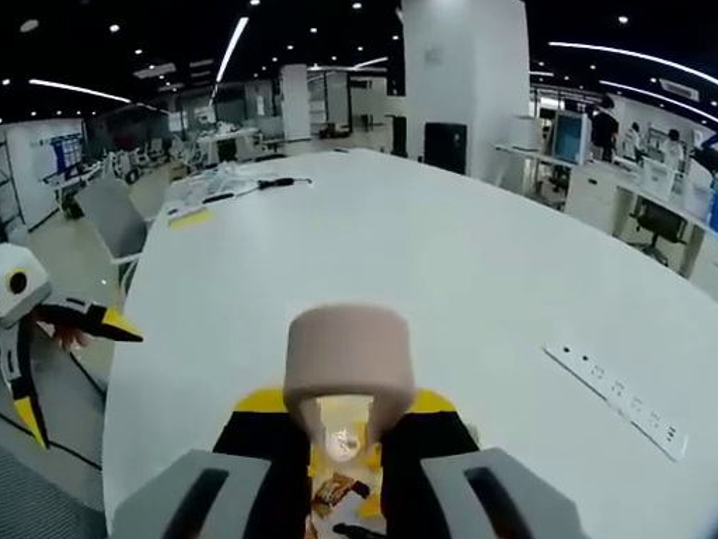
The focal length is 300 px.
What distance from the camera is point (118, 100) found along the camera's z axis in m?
4.407

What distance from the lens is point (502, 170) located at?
2.797 metres

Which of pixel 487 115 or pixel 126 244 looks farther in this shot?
pixel 487 115

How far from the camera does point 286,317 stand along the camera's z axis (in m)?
0.434

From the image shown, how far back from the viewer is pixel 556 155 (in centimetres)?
189.0

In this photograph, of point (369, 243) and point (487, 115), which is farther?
point (487, 115)

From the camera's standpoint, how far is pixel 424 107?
9.302ft

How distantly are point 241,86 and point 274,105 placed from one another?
0.949 m

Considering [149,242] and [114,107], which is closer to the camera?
[149,242]

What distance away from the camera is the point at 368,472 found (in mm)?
216

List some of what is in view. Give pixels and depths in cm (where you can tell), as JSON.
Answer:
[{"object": "power strip", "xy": [617, 392]}, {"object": "pillar", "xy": [464, 70], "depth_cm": 220.5}]

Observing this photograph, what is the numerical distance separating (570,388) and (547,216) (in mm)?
652

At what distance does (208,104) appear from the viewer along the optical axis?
18.372ft

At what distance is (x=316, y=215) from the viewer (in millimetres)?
788

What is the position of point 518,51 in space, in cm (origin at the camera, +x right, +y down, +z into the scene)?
(176.3, -231.9, 221.3)

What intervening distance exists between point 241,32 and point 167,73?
8.815 feet

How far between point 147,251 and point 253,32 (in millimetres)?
5296

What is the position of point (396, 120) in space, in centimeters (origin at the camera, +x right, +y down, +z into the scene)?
(48.2, -187.0, 338.5)
